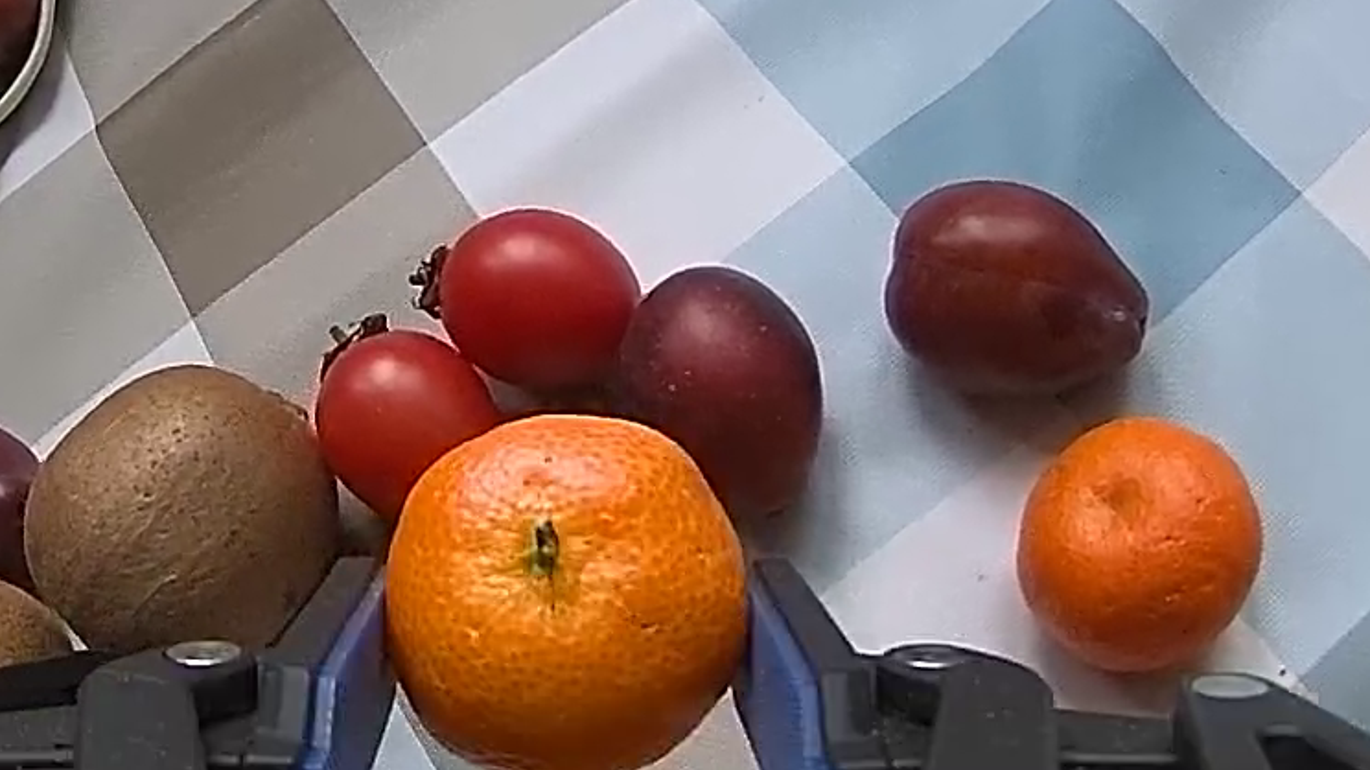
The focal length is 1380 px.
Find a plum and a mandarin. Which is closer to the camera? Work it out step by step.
Plum: at (720, 363), depth ≈ 21.8 cm
Mandarin: at (568, 571), depth ≈ 12.1 cm
Depths: 12.1 < 21.8
Answer: mandarin
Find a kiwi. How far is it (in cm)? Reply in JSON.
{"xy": [179, 514], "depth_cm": 22.5}
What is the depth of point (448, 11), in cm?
30.5
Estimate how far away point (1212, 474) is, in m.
0.19
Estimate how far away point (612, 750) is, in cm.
11.9
